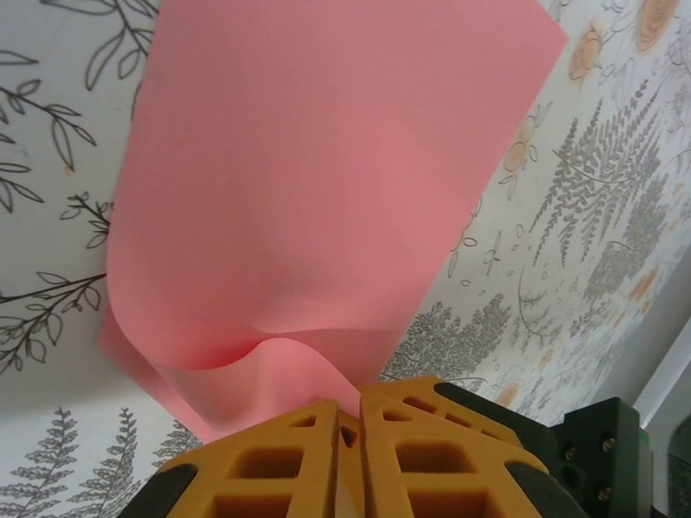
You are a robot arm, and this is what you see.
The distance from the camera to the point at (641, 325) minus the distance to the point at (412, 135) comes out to 446 mm.
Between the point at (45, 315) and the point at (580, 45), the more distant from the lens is the point at (580, 45).
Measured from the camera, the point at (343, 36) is 85 mm away.
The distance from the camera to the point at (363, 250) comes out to 118 mm.
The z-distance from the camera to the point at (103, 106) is 64 mm.
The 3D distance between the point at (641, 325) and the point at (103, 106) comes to 667 mm.
